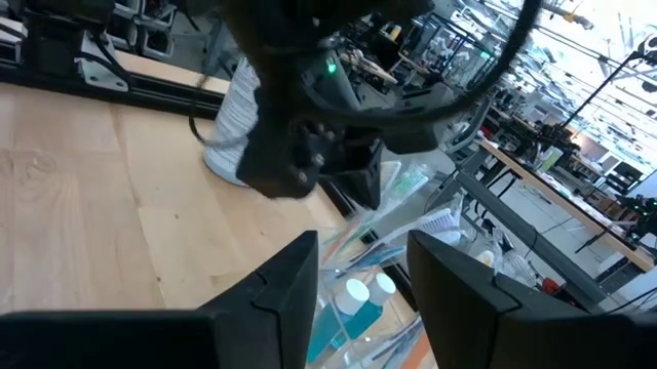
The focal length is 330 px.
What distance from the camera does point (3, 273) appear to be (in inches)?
9.43

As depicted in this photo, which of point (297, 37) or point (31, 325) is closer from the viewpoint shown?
point (31, 325)

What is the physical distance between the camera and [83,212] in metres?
0.310

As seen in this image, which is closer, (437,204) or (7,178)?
(7,178)

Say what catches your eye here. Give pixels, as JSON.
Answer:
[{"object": "cup", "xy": [358, 277]}]

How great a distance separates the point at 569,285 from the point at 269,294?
8.294 feet

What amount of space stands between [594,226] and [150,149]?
2.428 metres

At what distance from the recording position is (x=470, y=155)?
3.066 m

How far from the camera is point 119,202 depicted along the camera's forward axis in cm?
34.0

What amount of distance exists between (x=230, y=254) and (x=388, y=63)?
5.284m

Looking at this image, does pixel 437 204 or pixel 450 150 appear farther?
pixel 450 150

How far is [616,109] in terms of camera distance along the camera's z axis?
394.3cm

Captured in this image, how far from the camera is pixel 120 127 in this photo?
43.0cm

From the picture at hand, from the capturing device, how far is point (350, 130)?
0.784 feet

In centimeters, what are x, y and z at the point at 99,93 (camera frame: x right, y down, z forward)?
(-31.2, -12.5, 44.4)

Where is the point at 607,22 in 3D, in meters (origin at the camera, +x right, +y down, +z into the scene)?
(3.376, -2.008, 4.018)

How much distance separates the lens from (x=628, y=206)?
2.236 m

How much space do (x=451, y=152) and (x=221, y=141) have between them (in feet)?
10.210
